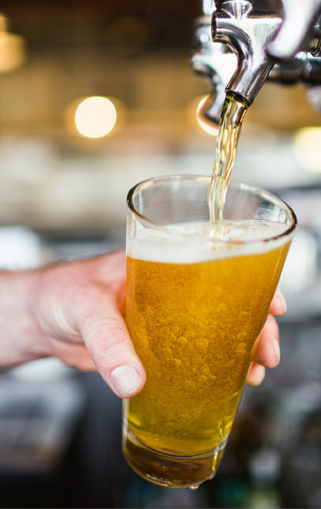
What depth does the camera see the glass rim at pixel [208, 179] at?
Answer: 43.5 centimeters from the camera.
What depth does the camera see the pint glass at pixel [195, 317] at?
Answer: 36.4 centimeters from the camera.
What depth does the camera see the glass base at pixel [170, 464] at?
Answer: 40.3 centimeters from the camera.
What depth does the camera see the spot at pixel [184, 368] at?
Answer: 37.7 centimeters from the camera.
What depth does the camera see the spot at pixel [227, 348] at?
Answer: 37.6 centimeters from the camera.
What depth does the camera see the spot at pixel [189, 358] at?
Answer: 37.4 centimeters from the camera.
